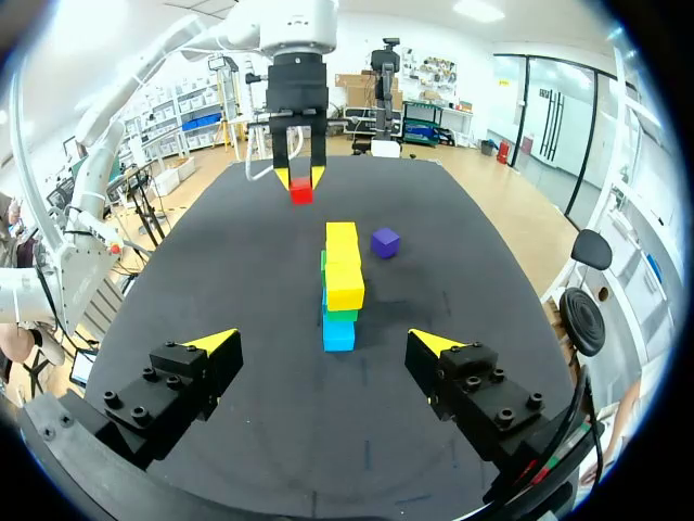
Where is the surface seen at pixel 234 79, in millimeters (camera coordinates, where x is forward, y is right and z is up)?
(2990, -1769, 3136)

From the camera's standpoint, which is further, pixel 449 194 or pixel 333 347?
pixel 449 194

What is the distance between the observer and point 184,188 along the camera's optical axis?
240.9cm

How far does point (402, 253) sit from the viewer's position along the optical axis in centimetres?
33.9

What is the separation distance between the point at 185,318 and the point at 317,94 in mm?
320

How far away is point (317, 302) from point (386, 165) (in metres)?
0.488

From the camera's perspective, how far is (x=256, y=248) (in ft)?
1.156

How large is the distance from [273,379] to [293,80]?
1.058ft

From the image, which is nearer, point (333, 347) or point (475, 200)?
point (333, 347)

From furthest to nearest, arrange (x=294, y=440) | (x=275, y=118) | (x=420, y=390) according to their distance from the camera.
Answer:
(x=275, y=118)
(x=420, y=390)
(x=294, y=440)

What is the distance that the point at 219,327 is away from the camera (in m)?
0.244

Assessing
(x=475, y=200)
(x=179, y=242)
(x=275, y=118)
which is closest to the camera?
(x=275, y=118)

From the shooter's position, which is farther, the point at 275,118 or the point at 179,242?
the point at 179,242

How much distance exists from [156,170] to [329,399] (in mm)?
4282

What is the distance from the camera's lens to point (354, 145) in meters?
2.831

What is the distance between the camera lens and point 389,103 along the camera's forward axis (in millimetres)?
2066

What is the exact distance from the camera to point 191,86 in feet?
9.042

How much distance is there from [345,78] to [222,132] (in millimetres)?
2458

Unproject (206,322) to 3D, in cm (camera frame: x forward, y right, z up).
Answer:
(24.7, -15.7, -8.7)

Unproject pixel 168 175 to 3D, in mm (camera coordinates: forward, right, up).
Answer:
(2297, -2127, 1009)

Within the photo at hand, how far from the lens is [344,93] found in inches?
130.71

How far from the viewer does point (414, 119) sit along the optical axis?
11.227ft

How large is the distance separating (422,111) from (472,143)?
1.323 m
